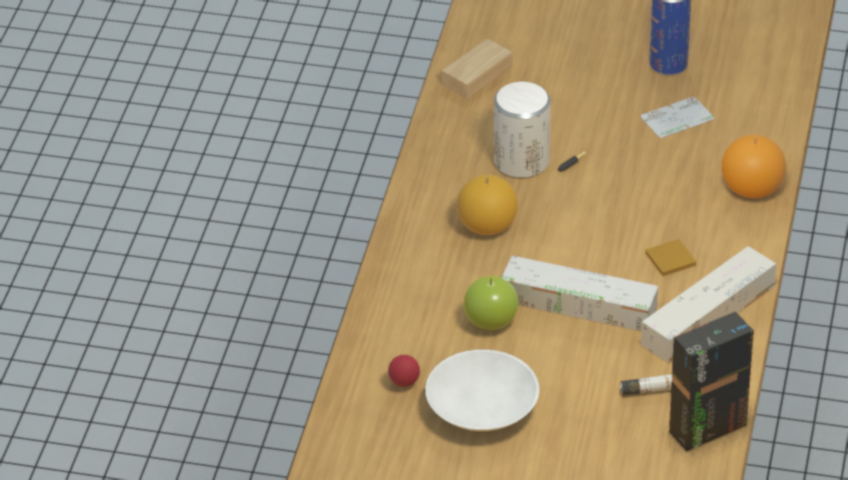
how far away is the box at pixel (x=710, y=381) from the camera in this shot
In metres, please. 3.63 m.
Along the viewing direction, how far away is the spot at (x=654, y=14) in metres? 4.17 m.
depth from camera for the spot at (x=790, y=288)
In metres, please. 5.12 m.
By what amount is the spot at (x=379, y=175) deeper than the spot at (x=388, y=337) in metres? 1.51 m.
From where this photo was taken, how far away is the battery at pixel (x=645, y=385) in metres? 3.75 m.
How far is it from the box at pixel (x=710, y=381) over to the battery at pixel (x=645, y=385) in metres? 0.14 m.
